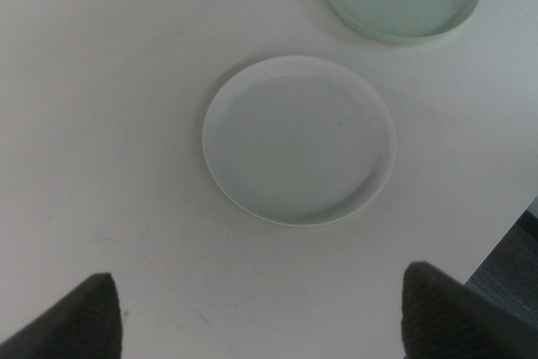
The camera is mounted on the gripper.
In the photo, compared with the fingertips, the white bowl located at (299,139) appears higher.
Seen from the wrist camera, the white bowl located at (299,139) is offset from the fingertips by 0.048 metres right.
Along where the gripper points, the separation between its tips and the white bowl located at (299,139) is 0.356 metres.
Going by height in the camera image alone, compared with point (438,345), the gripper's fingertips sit higher.
